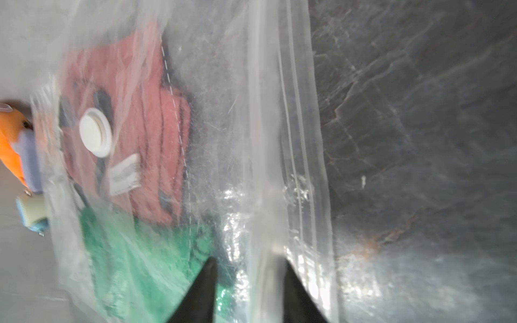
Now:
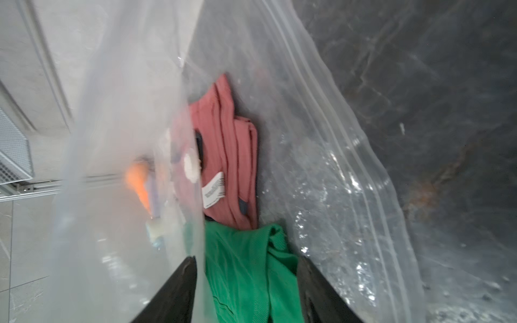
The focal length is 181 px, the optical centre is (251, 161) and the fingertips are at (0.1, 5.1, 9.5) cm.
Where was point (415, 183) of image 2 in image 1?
[361, 238]
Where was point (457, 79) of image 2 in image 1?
[425, 151]
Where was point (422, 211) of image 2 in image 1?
[360, 264]
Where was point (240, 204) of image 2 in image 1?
[161, 197]
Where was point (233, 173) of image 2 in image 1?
[155, 158]
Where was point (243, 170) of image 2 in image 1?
[167, 157]
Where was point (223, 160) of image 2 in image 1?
[142, 139]
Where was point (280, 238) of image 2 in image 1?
[206, 242]
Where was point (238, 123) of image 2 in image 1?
[167, 94]
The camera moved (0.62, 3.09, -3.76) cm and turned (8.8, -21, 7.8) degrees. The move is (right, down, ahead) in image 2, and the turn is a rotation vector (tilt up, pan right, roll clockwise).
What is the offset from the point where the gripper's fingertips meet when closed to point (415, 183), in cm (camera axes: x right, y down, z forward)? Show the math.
Same point in image 1: (361, 238)
Lens distortion: small
Corrected for the turn = (361, 238) rotated by (-8.8, 21, -7.8) degrees = (527, 287)
Parallax in x = 527 - 415 = 112 px
Pixels from centre = 527 - 251 = 276 px
Depth = (focal length * move right - pixels from centre * move ahead) / parallax = (181 * 0.62 - 276 * (-3.76)) / 112 = (112.22 - (-1037.76)) / 112 = 1149.98 / 112 = 10.3 cm
Right of the camera = (x - centre x) * depth / focal length = (415 - 251) * 10.3 / 181 = 9.3 cm
Down from the camera = (y - centre y) * depth / focal length = (183 - 161) * 10.3 / 181 = 1.3 cm
Offset = (right, down, depth) - fingertips = (9.3, 1.3, 10.3) - (0.1, 5.1, 9.5) = (9.2, -3.8, 0.8) cm
Would the fingertips close on that exact spot? no
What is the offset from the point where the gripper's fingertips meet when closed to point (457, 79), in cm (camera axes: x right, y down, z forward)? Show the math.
Same point in image 1: (425, 151)
Lens distortion: small
Corrected for the turn = (425, 151) rotated by (-8.8, 21, -7.8) degrees = (628, 136)
Parallax in x = 628 - 457 = 171 px
Pixels from centre = 628 - 251 = 377 px
Depth = (focal length * move right - pixels from centre * move ahead) / parallax = (181 * 0.62 - 377 * (-3.76)) / 171 = (112.22 - (-1417.52)) / 171 = 1529.74 / 171 = 8.9 cm
Right of the camera: about 10.1 cm
Down from the camera: about -3.8 cm
Offset = (right, down, depth) - fingertips = (10.1, -3.8, 8.9) - (0.1, 5.1, 9.5) = (10.0, -8.9, -0.6) cm
Would the fingertips close on that exact spot? no
